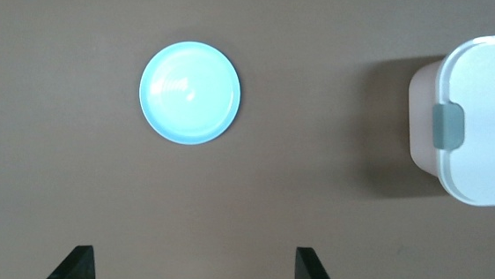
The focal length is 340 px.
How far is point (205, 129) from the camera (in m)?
0.639
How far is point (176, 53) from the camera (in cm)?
62.4
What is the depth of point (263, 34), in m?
0.624
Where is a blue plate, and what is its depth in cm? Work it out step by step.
Pixel: (190, 86)
Edges: (189, 41), (189, 144)
Size in the image = 144 - 41 = 103 px
Real size ≈ 18.7 cm
Distance = focal length × real size / size in the image = 340 × 18.7 / 103 = 61.7 cm
